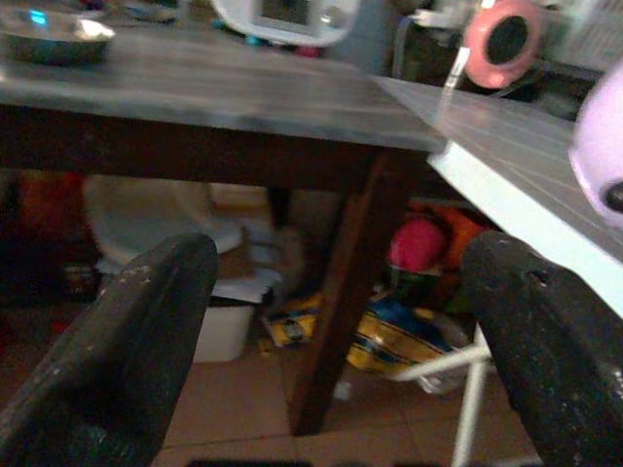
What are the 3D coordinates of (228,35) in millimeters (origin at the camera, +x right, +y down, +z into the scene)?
(-167, -378, 745)

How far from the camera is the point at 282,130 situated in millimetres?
399

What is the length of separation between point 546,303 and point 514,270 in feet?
0.037

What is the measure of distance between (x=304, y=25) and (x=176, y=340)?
0.770 metres

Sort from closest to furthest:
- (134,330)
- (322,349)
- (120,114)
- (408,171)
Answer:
(134,330), (120,114), (408,171), (322,349)

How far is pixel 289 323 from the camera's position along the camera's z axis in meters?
0.929

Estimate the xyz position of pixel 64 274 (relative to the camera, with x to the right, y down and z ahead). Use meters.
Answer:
(-0.576, 0.092, 0.900)

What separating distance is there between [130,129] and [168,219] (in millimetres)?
510

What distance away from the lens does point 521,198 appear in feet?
1.194

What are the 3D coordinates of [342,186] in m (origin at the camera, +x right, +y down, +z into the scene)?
(0.032, -0.059, 0.482)

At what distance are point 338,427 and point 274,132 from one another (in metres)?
0.755

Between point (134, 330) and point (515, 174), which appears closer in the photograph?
point (134, 330)

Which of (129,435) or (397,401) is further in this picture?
(397,401)

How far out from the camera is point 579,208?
0.354 metres

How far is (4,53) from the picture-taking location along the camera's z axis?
14.37 inches

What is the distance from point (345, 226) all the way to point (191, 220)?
444 mm

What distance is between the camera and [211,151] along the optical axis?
407 mm

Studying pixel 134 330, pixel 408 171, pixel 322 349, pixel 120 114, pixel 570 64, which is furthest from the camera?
pixel 570 64

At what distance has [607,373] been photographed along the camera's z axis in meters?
0.061

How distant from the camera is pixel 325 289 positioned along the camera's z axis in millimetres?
639

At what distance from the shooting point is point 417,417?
974mm

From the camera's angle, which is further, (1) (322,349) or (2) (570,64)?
(2) (570,64)

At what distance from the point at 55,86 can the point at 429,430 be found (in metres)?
0.994
